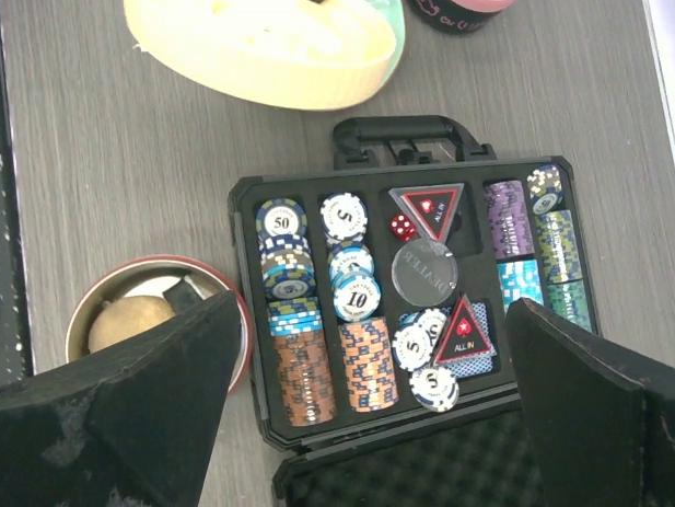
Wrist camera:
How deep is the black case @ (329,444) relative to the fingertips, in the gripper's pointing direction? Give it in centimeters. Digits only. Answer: 3.8
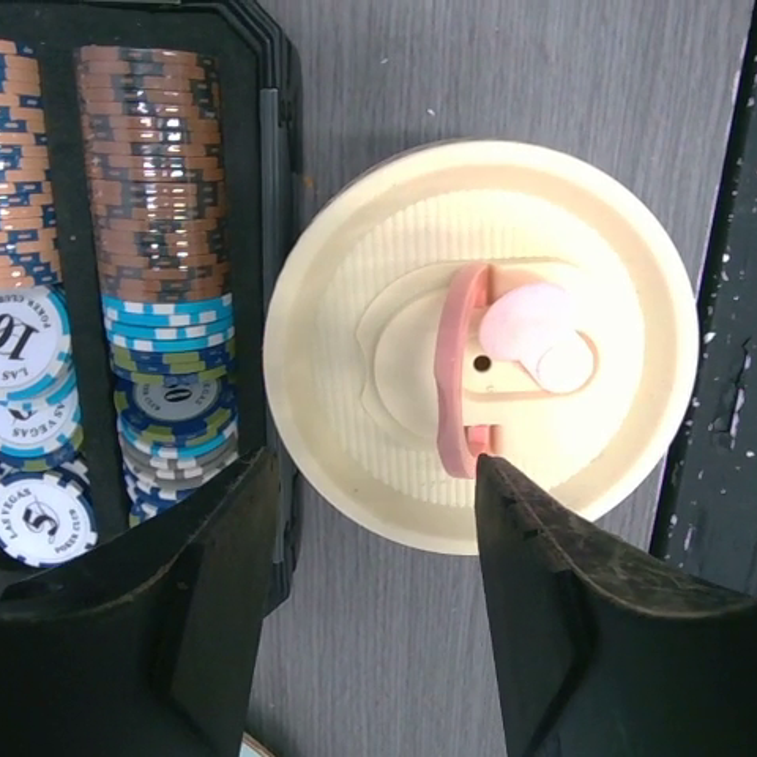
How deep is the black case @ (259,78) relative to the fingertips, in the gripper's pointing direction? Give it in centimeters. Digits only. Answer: 10.7
